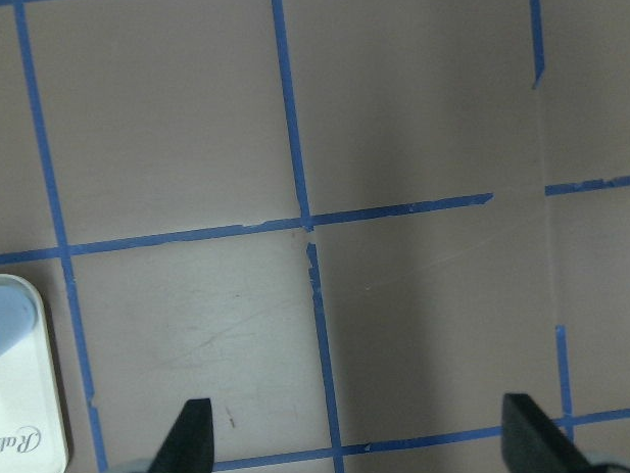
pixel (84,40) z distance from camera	44.9 centimeters
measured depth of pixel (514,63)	45.7 centimeters
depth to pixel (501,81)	45.8 centimeters
